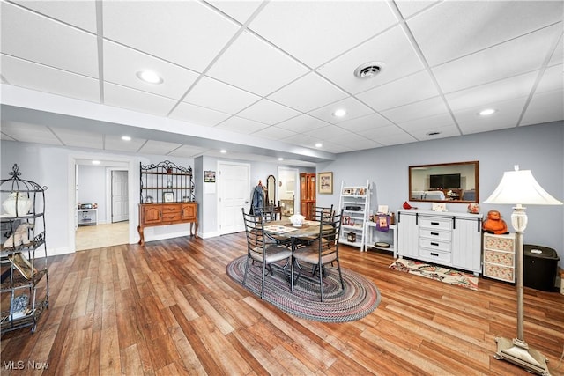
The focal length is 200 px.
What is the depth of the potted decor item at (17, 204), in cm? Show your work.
Opposite edges: (2, 204), (33, 204)
Actual span ≈ 31.5 cm
Span in the image = 33 - 2 = 31 px
Depth = focal length × actual span / span in the image = 200 × 31.5 / 31 = 203.2 cm
